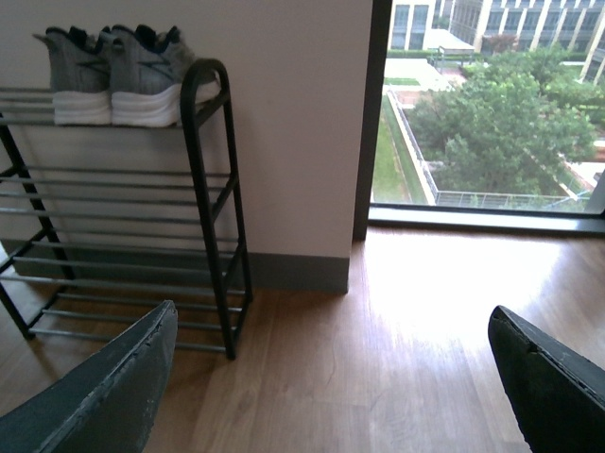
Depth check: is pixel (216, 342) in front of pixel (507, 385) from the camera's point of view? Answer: No.
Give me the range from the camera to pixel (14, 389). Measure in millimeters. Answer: 782
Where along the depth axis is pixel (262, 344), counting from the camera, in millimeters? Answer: 864
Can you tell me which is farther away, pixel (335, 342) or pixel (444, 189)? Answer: pixel (444, 189)
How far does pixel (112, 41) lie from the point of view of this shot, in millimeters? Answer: 534
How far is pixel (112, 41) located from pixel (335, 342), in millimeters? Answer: 718
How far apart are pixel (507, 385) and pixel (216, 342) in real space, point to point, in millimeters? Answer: 852
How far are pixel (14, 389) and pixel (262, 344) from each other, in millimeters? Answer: 522
